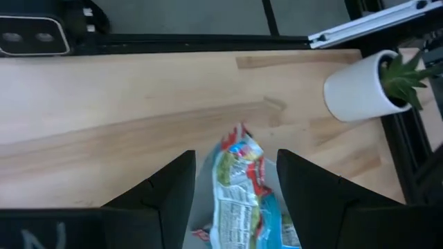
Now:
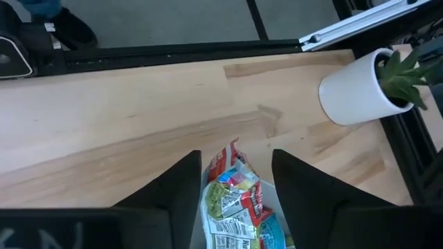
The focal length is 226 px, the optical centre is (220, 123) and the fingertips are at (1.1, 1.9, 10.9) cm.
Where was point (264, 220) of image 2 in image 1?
[263, 197]
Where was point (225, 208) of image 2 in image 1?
[232, 177]
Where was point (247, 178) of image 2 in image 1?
[254, 150]
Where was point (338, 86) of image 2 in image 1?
[342, 83]
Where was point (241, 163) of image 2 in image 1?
[249, 138]
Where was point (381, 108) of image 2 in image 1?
[381, 106]
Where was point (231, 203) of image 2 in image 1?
[238, 172]
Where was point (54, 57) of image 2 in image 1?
[86, 38]
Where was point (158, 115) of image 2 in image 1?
[173, 98]
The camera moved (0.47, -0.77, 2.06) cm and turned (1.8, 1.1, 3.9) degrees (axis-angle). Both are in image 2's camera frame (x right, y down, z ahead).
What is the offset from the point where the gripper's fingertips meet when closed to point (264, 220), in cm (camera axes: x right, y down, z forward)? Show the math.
Same point in image 1: (263, 197)
Lens distortion: small, but the shift is too small to rely on once the turn is undone
Depth by eye ≈ 18.0 cm
Right of the camera = (x − centre x) × depth ÷ focal length = (264 − 220) × 18.0 ÷ 226 = 3.5 cm
Down from the camera = (y − centre y) × depth ÷ focal length = (220 − 123) × 18.0 ÷ 226 = 7.7 cm
Offset = (right, down, depth) − fingertips = (3.5, 7.7, 18.0) − (1.1, 1.9, 10.9) = (2.4, 5.8, 7.1) cm
Between the fingers? no
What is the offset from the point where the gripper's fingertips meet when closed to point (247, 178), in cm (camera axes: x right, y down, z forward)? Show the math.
Same point in image 1: (254, 150)
Lens distortion: small
With the camera's turn undone = (254, 150) rotated by (-1.8, -1.1, -3.9) degrees = (252, 155)
Parallax in y = 155 − 178 = -23 px
Pixels from centre = 155 − 123 = 32 px
Depth = (focal length × move down − pixels from centre × move ahead) ÷ parallax = (226 × (-0.77) − 32 × 2.06) ÷ (-23) = (-174.02 − 65.92) ÷ (-23) = -239.94 ÷ (-23) = 10.4 cm
Right of the camera = (x − centre x) × depth ÷ focal length = (247 − 220) × 10.4 ÷ 226 = 1.2 cm
Down from the camera = (y − centre y) × depth ÷ focal length = (178 − 123) × 10.4 ÷ 226 = 2.5 cm
Offset = (right, down, depth) − fingertips = (1.2, 2.5, 10.4) − (1.1, 1.9, 10.9) = (0.1, 0.6, -0.5) cm
Between the fingers? yes
